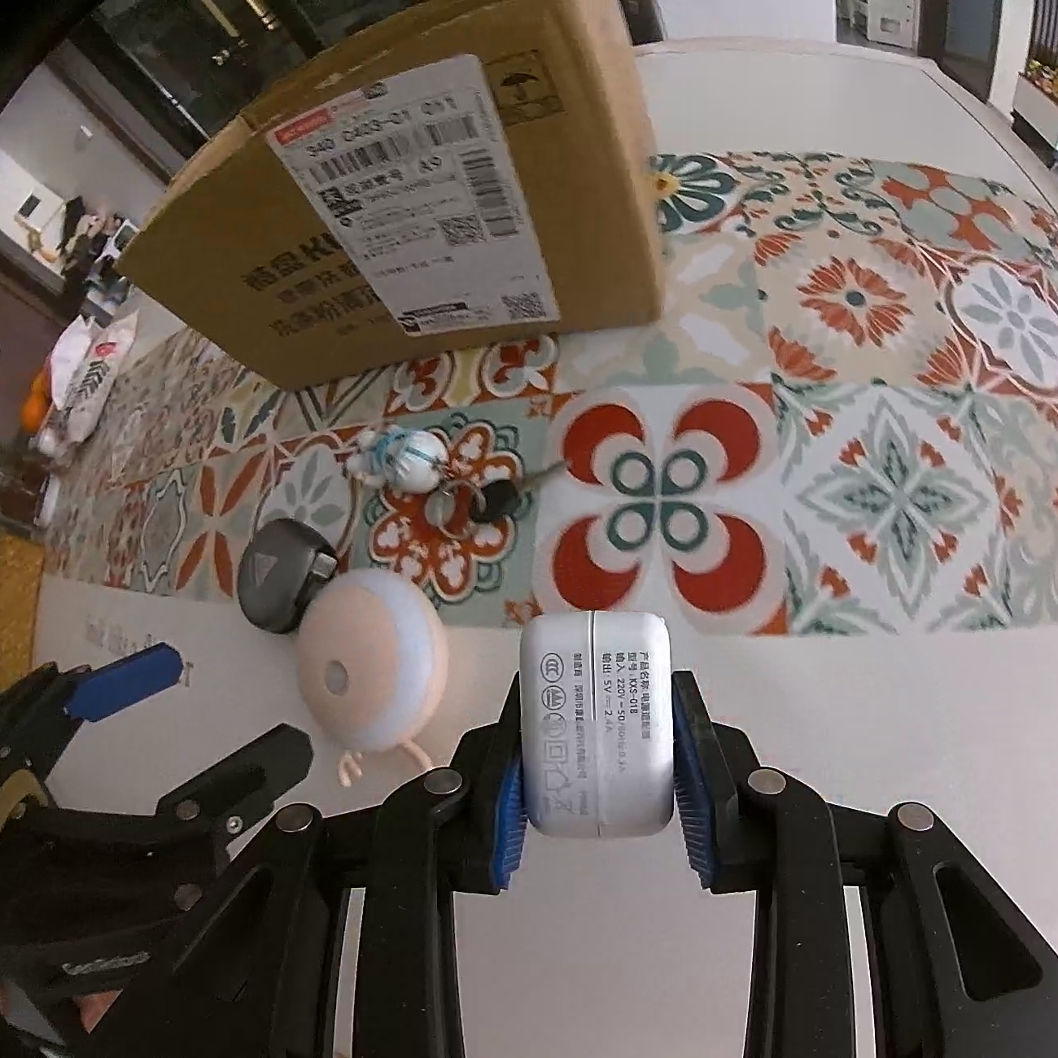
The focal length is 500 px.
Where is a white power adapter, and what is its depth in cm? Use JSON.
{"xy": [596, 670], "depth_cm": 8.6}
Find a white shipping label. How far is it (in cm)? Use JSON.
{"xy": [407, 167], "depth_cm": 11.6}
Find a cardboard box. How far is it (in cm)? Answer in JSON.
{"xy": [276, 269], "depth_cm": 15.0}
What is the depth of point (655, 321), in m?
0.204
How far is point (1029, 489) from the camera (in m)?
0.148
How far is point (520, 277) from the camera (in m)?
0.173
